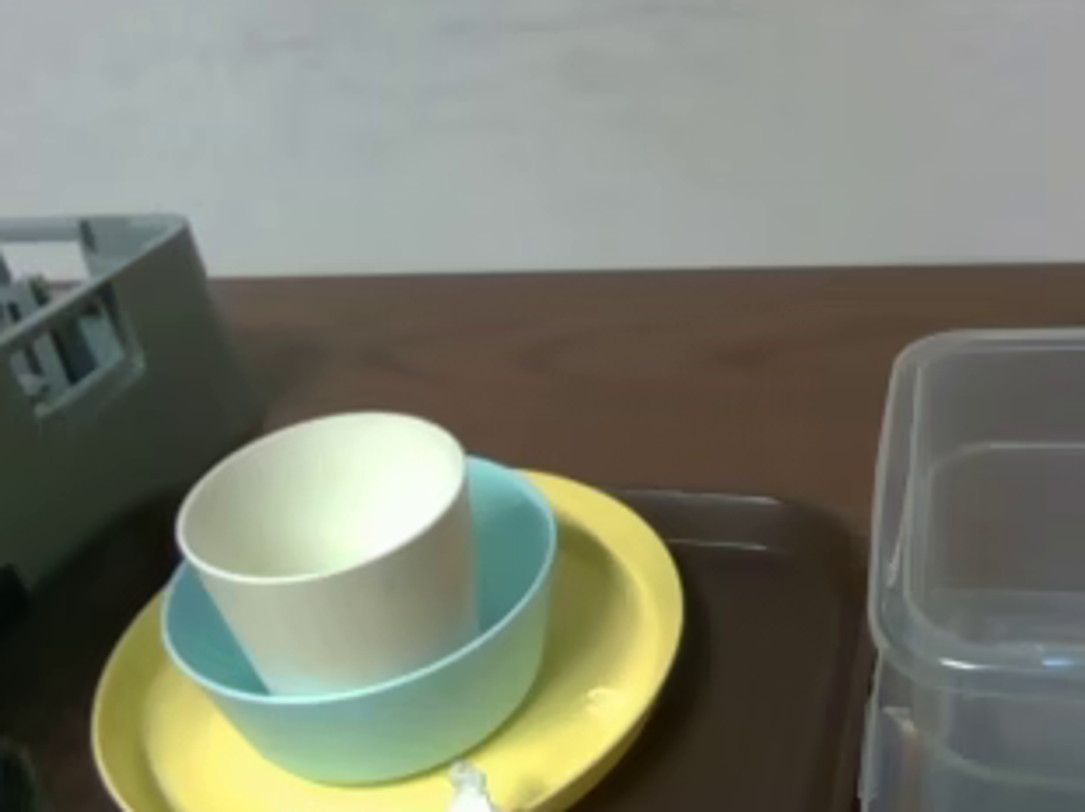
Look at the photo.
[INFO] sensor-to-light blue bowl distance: 30.5 cm
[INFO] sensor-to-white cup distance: 32.3 cm
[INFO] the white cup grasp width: 6.7 cm
